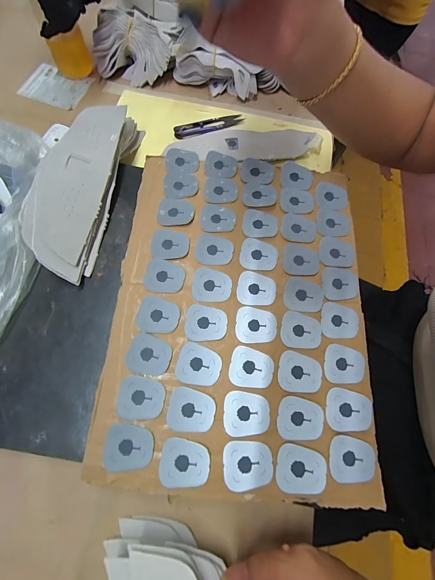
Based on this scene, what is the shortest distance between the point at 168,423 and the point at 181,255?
0.153 meters

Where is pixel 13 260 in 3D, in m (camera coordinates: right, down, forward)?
(-0.192, -0.030, 0.247)

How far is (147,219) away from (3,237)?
0.436 feet

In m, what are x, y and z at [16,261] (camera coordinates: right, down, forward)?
(-0.190, -0.029, 0.247)

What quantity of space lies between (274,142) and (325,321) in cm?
25.7

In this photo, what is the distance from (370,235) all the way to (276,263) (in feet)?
3.964

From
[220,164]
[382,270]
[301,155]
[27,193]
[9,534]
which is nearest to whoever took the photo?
[9,534]

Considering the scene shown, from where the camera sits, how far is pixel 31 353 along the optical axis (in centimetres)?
24.1

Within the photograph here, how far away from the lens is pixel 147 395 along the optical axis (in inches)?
9.12

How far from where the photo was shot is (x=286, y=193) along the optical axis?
0.303m

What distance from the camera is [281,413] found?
0.234 m

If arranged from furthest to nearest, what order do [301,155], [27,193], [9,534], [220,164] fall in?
[301,155] > [220,164] > [27,193] > [9,534]

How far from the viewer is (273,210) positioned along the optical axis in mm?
293

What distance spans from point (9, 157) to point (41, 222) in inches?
3.75

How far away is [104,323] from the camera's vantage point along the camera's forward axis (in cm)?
25.4

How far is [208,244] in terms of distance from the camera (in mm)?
276

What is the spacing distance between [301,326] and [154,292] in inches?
5.73

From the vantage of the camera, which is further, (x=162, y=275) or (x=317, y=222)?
(x=317, y=222)

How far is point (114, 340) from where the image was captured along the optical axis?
0.809 ft

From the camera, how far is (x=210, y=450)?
0.223m

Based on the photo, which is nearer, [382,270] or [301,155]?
[301,155]

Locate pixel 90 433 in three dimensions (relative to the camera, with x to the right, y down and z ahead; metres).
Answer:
(-0.105, 0.117, 0.227)

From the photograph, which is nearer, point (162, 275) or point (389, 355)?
point (162, 275)
